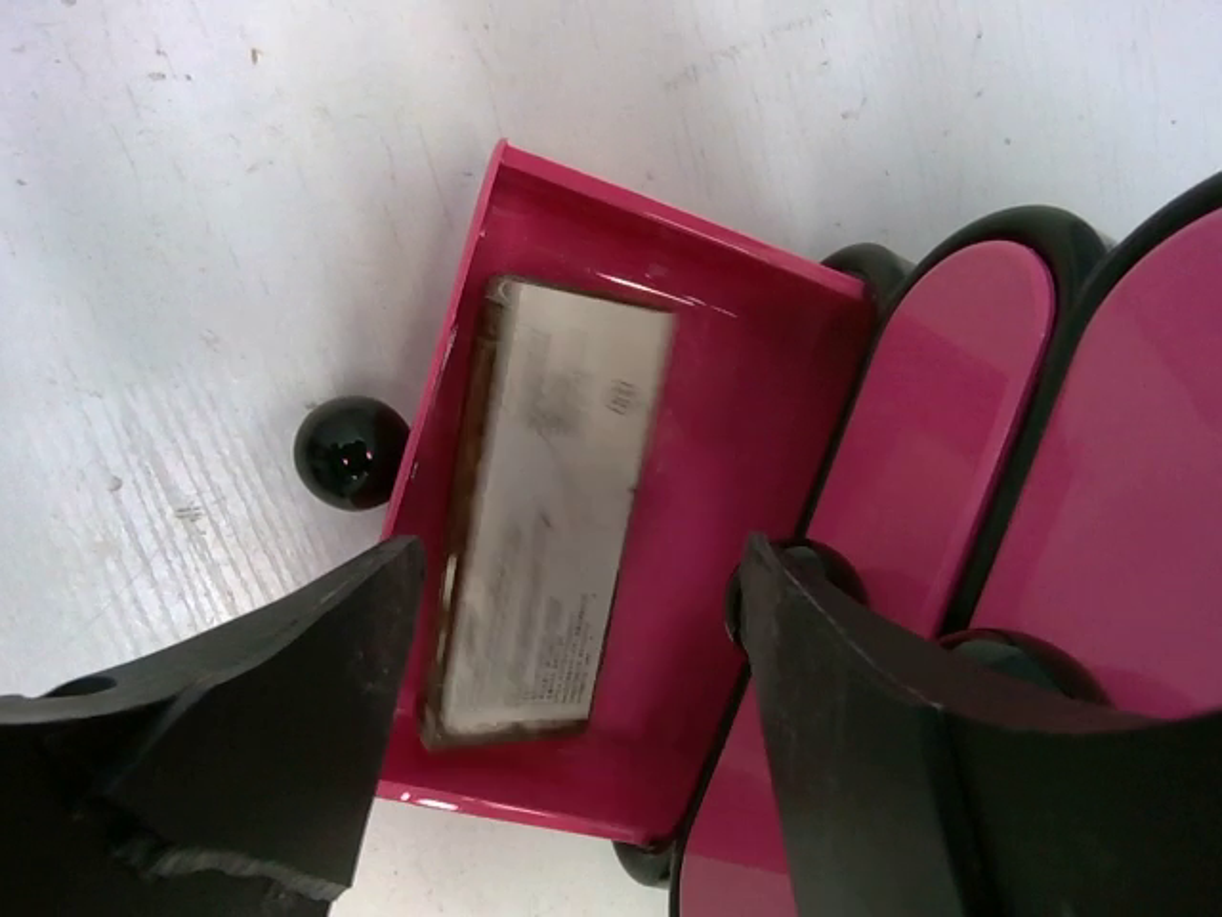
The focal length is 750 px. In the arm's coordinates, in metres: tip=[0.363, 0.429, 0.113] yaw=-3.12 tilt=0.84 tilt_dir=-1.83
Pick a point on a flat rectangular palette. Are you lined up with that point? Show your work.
Flat rectangular palette: pixel (545, 505)
Going straight down, the gripper lands at: (526, 512)
Offset right in the image ≈ 0.005 m
Offset up in the image ≈ 0.002 m
Image right, in the arm's axes = (cos(yaw), sin(yaw)) = (cos(-3.12), sin(-3.12)) = (-1.000, -0.022)
Image up, in the arm's axes = (-sin(yaw), cos(yaw)) = (0.022, -1.000)
Move = offset right × image right + offset up × image up = 0.005 × (-1.000, -0.022) + 0.002 × (0.022, -1.000) = (-0.005, -0.002) m
Goal = tip + move = (0.363, 0.429) + (-0.005, -0.002) = (0.358, 0.427) m
Distance to move = √((-0.005)² + (-0.002)²) = 0.005 m
Lined up (within 0.02 m)? 0.005 < 0.02, so yes
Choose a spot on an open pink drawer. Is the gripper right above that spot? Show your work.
Open pink drawer: pixel (764, 365)
Going straight down, the gripper lands at: (526, 512)
Offset right in the image ≈ 0.080 m
Offset up in the image ≈ 0.041 m
Image right, in the arm's axes = (cos(yaw), sin(yaw)) = (cos(-3.12), sin(-3.12)) = (-1.000, -0.022)
Image up, in the arm's axes = (-sin(yaw), cos(yaw)) = (0.022, -1.000)
Move = offset right × image right + offset up × image up = 0.080 × (-1.000, -0.022) + 0.041 × (0.022, -1.000) = (-0.079, -0.043) m
Goal = tip + move = (0.363, 0.429) + (-0.079, -0.043) = (0.284, 0.386) m
Distance to move = √((-0.079)² + (-0.043)²) = 0.090 m
Lined up (within 0.02 m)? 0.090 ≥ 0.02, so no
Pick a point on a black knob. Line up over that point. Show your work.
Black knob: pixel (348, 453)
Going straight down, the gripper lands at: (526, 512)
Offset right in the image ≈ -0.046 m
Offset up in the image ≈ 0.016 m
Image right, in the arm's axes = (cos(yaw), sin(yaw)) = (cos(-3.12), sin(-3.12)) = (-1.000, -0.022)
Image up, in the arm's axes = (-sin(yaw), cos(yaw)) = (0.022, -1.000)
Move = offset right × image right + offset up × image up = -0.046 × (-1.000, -0.022) + 0.016 × (0.022, -1.000) = (0.046, -0.015) m
Goal = tip + move = (0.363, 0.429) + (0.046, -0.015) = (0.409, 0.414) m
Distance to move = √(0.046² + (-0.015)²) = 0.048 m
Lined up before moving (within 0.02 m)? 0.048 ≥ 0.02, so no
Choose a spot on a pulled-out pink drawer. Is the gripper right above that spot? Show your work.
Pulled-out pink drawer: pixel (755, 440)
Going straight down, the gripper lands at: (526, 512)
Offset right in the image ≈ 0.078 m
Offset up in the image ≈ 0.017 m
Image right, in the arm's axes = (cos(yaw), sin(yaw)) = (cos(-3.12), sin(-3.12)) = (-1.000, -0.022)
Image up, in the arm's axes = (-sin(yaw), cos(yaw)) = (0.022, -1.000)
Move = offset right × image right + offset up × image up = 0.078 × (-1.000, -0.022) + 0.017 × (0.022, -1.000) = (-0.078, -0.019) m
Goal = tip + move = (0.363, 0.429) + (-0.078, -0.019) = (0.285, 0.410) m
Distance to move = √((-0.078)² + (-0.019)²) = 0.080 m
Lined up (within 0.02 m)? 0.080 ≥ 0.02, so no
